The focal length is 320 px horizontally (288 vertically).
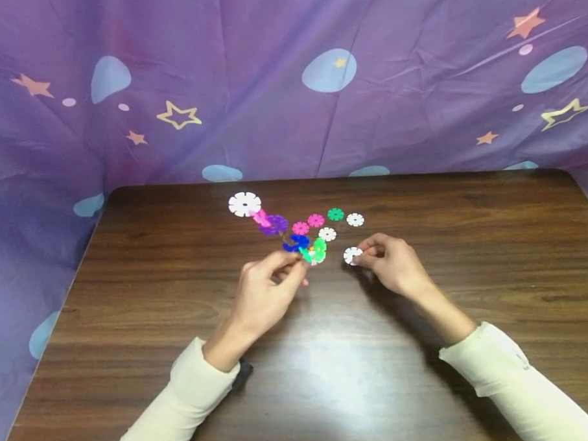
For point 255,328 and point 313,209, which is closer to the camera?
point 255,328

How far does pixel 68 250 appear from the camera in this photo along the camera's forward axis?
0.59 m

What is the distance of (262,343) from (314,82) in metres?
0.44

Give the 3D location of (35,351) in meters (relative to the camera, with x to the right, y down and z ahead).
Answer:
(-0.406, 0.227, 0.489)

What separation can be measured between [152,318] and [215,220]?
0.768 feet

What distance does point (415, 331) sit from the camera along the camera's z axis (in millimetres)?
508

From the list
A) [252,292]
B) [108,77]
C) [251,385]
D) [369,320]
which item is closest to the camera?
[252,292]

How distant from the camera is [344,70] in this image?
1.385ft

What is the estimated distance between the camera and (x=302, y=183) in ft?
2.32

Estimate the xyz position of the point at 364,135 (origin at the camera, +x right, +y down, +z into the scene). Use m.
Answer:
(0.121, -0.161, 0.545)

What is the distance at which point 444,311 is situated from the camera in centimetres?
39.3

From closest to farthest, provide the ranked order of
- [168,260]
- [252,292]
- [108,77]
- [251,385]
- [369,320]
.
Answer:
[252,292] → [108,77] → [251,385] → [369,320] → [168,260]

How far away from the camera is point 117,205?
682 mm

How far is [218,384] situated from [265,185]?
1.519 feet

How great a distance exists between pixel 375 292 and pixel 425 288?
0.14m

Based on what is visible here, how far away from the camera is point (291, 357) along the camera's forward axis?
0.49 metres

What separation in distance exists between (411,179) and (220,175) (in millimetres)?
413

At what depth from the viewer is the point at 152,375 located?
0.48 metres

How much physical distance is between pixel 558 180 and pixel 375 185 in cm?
37.9

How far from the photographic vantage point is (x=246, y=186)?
71.8 centimetres

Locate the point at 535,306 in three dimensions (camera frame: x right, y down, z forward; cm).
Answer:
(38.8, 15.3, 51.6)

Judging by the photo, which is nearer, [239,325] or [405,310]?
[239,325]

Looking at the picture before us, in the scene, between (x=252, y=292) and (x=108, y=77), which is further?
(x=108, y=77)
